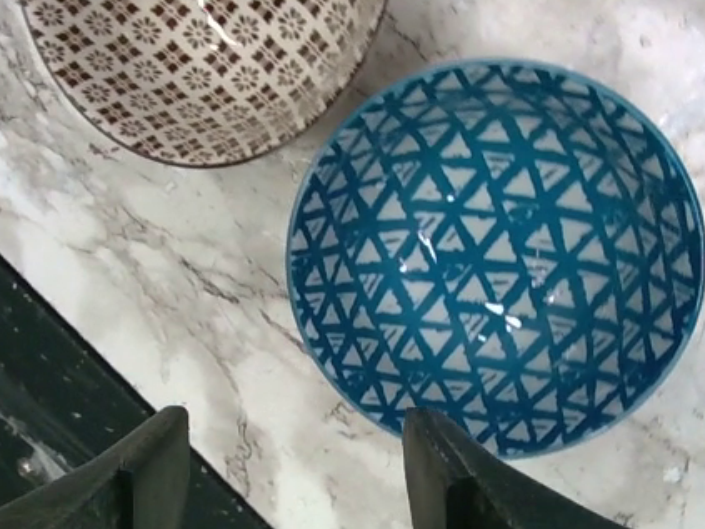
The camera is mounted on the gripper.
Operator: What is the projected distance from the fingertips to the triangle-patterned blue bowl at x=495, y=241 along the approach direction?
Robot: Something like 9cm.
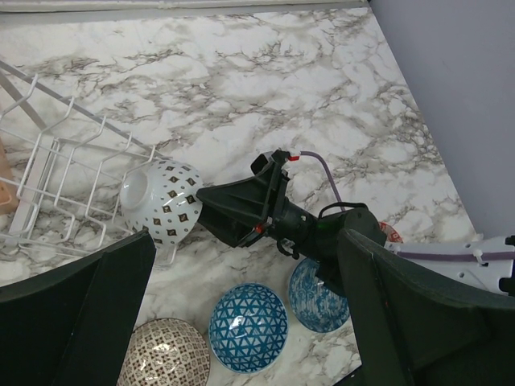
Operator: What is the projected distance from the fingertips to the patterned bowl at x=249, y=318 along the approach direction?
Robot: Something like 6cm.
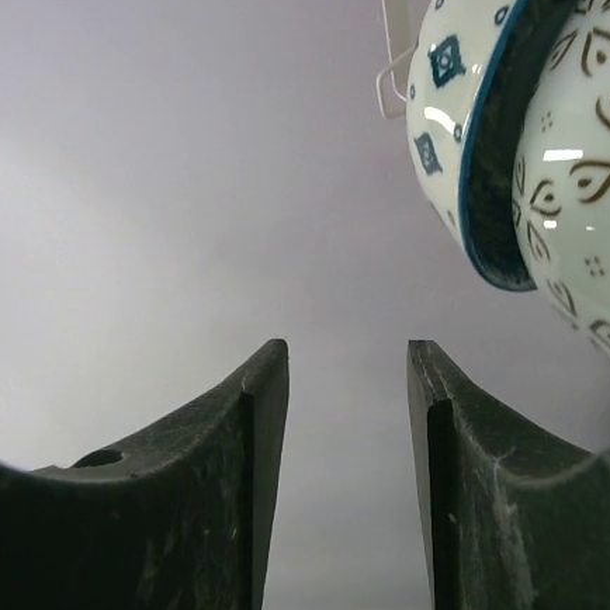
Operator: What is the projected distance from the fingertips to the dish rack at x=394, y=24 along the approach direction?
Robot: Something like 19cm.
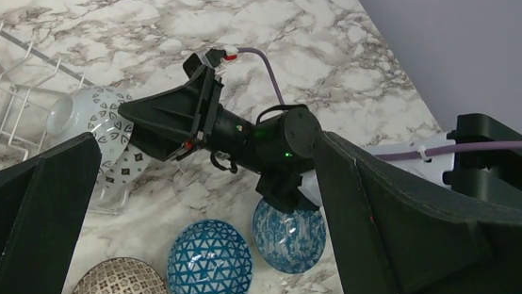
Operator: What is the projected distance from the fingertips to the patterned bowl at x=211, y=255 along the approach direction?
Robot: Something like 6cm.
